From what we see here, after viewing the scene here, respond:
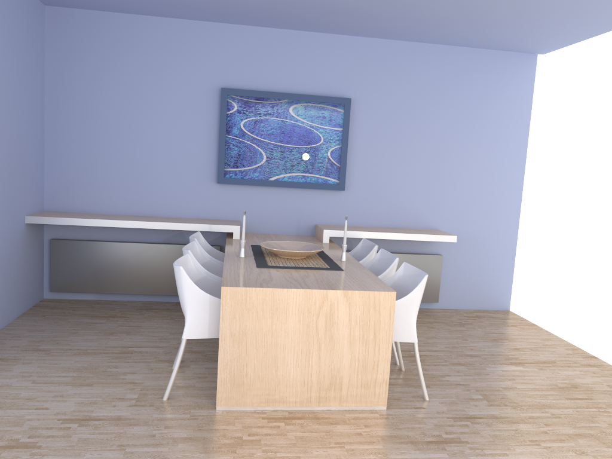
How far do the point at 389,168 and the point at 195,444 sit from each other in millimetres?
3499

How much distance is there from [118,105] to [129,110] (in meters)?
0.12

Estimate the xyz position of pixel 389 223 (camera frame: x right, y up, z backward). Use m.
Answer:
(0.86, 0.06, -5.44)

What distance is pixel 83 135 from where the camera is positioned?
16.2 feet

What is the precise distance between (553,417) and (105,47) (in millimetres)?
4672

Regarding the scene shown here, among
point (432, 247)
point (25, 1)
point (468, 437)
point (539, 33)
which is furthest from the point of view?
point (432, 247)

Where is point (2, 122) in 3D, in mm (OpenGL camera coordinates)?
(-2291, 804, -3996)

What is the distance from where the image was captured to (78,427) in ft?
8.97

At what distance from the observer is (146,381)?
132 inches

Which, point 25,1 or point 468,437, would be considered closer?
point 468,437

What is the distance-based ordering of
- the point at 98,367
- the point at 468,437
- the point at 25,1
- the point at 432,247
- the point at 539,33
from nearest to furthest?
1. the point at 468,437
2. the point at 98,367
3. the point at 25,1
4. the point at 539,33
5. the point at 432,247

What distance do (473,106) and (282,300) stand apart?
3.46 metres

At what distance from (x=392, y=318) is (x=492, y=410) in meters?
0.88

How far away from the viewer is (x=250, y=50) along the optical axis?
5046 millimetres

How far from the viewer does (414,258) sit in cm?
544

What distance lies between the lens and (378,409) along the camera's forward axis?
3.15 metres

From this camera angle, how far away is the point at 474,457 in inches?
106

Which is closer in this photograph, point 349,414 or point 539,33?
point 349,414

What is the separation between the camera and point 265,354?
9.88 ft

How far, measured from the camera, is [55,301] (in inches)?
197

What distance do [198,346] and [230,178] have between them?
69.2 inches

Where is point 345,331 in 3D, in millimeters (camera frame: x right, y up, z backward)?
(226, -588, -3059)

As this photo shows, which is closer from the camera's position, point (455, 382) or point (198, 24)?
point (455, 382)
